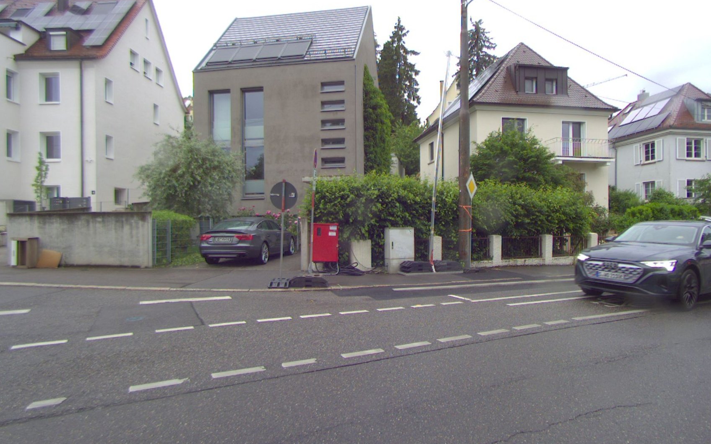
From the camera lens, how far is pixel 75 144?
22.3 metres

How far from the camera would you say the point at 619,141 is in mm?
34806

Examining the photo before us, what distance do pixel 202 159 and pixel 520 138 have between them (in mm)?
14357

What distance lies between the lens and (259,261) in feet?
40.5

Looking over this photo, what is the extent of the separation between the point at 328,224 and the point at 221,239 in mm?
3344

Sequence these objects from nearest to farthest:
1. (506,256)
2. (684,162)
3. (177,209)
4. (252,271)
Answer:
1. (252,271)
2. (506,256)
3. (177,209)
4. (684,162)

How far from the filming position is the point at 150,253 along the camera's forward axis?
39.1ft

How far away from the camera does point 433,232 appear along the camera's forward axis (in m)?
12.4

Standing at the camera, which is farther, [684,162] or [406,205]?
[684,162]

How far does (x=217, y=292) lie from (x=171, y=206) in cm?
836

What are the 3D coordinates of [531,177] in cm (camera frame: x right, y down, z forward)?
(780, -189, 1813)

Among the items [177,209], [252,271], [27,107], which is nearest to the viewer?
[252,271]

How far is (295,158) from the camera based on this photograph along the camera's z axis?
61.9ft

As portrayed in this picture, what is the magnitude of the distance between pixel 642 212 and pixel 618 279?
11.5m

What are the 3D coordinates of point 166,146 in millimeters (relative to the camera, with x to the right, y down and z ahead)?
(-6899, -2645, 15265)

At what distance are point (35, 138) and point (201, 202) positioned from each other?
14.0 metres

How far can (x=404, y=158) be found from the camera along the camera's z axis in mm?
39642

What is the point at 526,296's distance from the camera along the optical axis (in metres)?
8.15

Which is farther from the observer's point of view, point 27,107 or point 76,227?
point 27,107

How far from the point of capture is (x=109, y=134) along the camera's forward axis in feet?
77.6

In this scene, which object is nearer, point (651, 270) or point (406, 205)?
point (651, 270)

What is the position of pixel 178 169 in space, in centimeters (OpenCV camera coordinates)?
(-615, -176, 1452)

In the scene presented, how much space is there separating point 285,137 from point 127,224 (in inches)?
342
